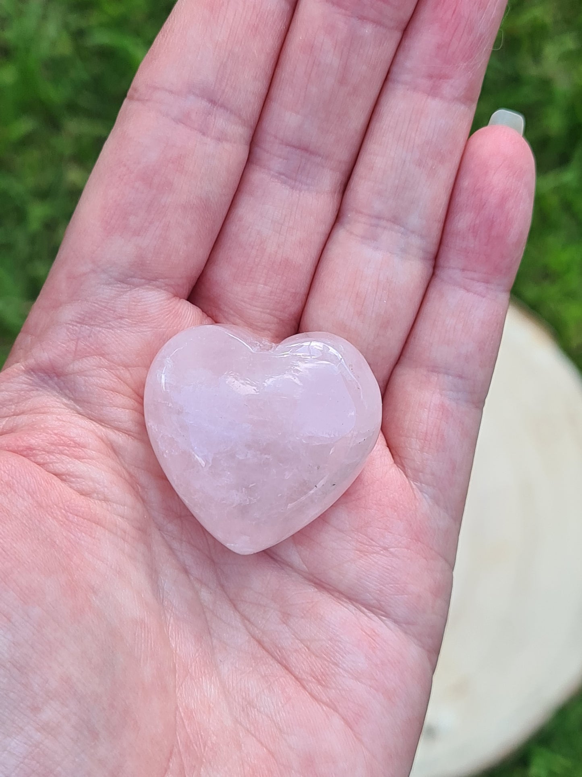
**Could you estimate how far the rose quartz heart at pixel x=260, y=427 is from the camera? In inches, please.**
approx. 8.1 inches

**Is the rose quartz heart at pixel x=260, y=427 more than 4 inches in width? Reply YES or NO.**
NO

